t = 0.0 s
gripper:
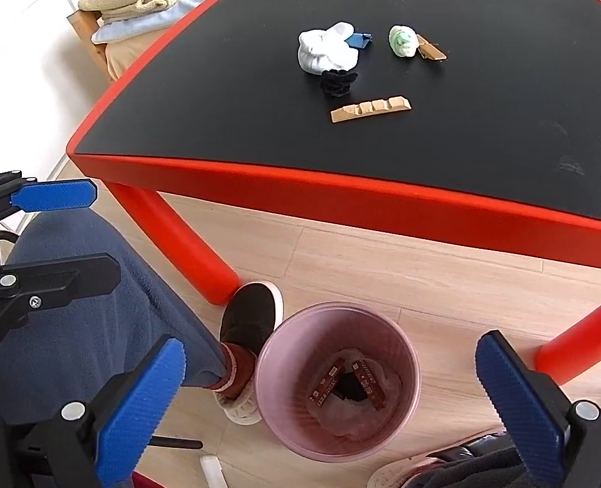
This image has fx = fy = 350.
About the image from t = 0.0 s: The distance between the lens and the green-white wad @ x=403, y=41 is twenty-seven centimetres.
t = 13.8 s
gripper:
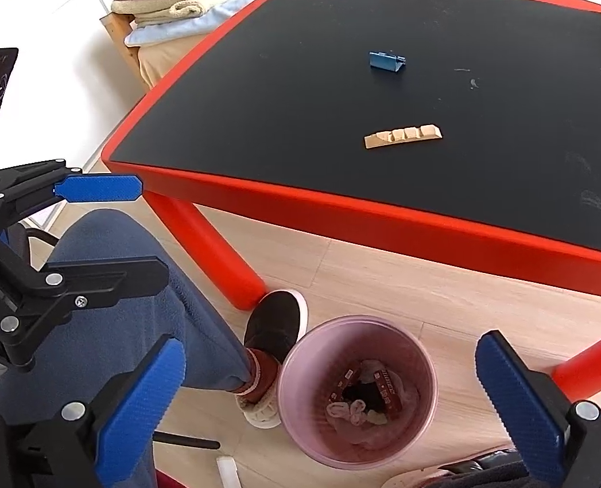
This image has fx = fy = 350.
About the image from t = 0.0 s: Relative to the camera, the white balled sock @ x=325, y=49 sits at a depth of twenty-five centimetres.
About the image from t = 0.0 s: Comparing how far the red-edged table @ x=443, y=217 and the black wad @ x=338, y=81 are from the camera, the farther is the black wad.
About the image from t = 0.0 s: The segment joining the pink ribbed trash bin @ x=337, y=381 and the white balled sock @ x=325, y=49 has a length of fifty-one centimetres.
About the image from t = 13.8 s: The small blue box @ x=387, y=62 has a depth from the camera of thirty-one centimetres.
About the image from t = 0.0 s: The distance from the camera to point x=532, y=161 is nineteen centimetres.
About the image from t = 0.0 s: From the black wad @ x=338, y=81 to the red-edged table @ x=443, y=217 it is thirteen centimetres.
